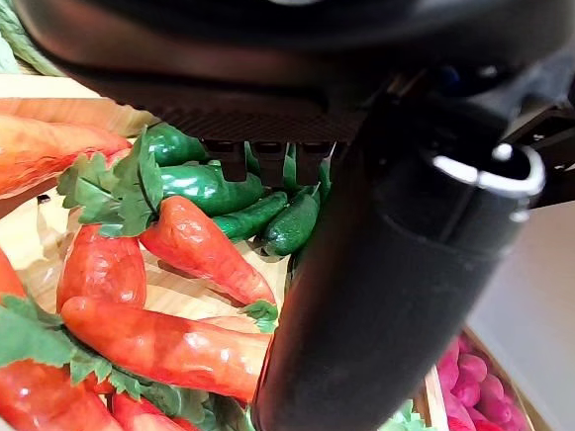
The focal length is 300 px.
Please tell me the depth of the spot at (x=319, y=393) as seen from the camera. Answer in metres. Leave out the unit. 0.066
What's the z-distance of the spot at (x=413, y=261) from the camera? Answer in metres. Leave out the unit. 0.050
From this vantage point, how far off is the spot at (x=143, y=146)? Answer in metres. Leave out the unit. 0.151
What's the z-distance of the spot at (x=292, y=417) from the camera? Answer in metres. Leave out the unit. 0.072
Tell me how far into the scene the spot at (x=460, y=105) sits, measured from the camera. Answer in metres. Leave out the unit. 0.047
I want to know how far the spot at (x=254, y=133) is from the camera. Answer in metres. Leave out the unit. 0.081
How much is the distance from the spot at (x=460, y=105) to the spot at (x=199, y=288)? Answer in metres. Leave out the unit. 0.205
